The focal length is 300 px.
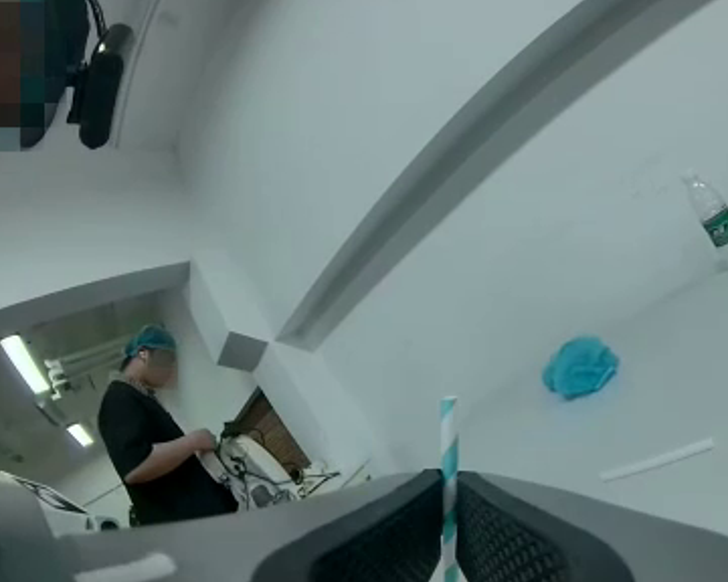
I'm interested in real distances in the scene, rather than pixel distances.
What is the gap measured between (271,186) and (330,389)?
1.033 meters

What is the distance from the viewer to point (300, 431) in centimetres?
165.1

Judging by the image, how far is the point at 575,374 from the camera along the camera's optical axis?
445 mm

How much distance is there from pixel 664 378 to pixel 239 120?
76.08 inches

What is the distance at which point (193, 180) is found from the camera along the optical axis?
2006 mm

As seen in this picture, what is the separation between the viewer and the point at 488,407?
78.7 centimetres

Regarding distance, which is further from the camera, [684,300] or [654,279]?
[654,279]

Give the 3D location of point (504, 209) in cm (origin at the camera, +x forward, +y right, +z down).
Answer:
(89.2, 43.1, -27.2)

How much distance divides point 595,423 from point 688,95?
92.6 cm

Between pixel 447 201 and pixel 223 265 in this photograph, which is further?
pixel 223 265

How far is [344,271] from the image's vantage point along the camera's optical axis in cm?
139.1

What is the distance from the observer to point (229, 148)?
64.46 inches

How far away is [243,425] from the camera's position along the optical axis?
2668 mm

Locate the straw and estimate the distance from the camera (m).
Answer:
[449,524], 0.089 m

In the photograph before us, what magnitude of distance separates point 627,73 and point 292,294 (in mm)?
1511

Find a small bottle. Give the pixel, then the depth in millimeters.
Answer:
(722, 227), 321 millimeters

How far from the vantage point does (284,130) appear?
4.308 ft

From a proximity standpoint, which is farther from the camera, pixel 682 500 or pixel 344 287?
pixel 344 287

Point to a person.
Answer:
(162, 435)

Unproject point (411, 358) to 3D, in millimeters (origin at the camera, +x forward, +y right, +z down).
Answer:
(1255, 192, 283)
